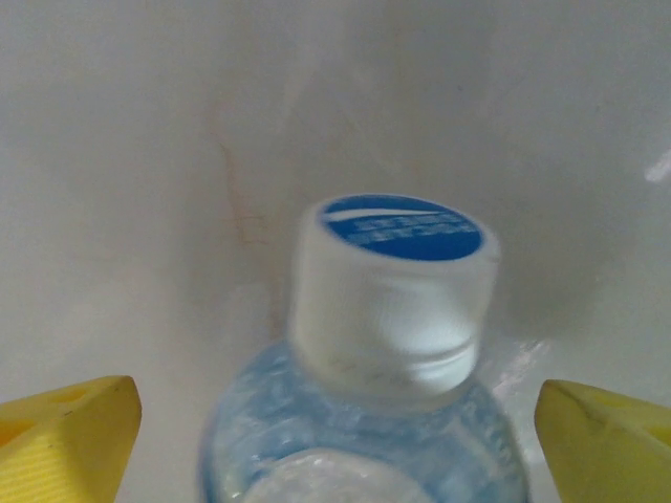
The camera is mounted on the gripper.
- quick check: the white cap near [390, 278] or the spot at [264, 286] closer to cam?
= white cap near [390, 278]
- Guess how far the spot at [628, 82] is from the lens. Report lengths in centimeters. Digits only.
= 7.6
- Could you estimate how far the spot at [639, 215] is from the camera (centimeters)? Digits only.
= 8.6
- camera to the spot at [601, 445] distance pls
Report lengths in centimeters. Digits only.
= 7.3
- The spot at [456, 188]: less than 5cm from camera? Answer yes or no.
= no
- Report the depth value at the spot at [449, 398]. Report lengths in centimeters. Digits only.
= 8.6
